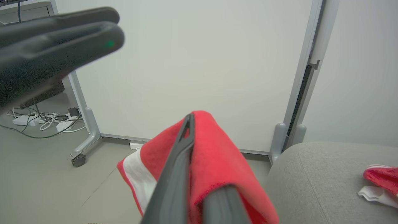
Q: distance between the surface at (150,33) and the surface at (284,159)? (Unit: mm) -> Straight line: 616 millimetres.
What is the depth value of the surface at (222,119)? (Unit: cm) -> The camera is 69.9 centimetres from the surface at (222,119).
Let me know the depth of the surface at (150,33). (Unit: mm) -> Roughly 584 millimetres from the viewpoint.
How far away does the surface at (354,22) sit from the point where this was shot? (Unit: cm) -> Estimated at 45.2 centimetres.
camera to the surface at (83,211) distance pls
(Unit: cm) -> Depth: 56.2 centimetres.
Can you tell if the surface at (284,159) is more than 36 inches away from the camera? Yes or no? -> no
